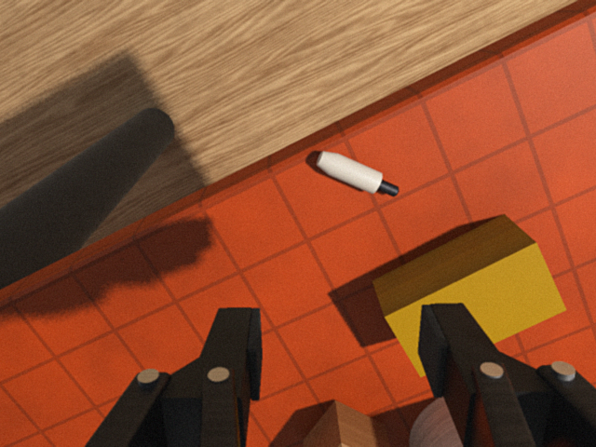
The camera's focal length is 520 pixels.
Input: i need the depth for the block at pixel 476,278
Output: 236 millimetres.
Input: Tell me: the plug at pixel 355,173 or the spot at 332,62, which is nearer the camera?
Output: The plug at pixel 355,173.
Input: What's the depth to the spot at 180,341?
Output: 285 millimetres.
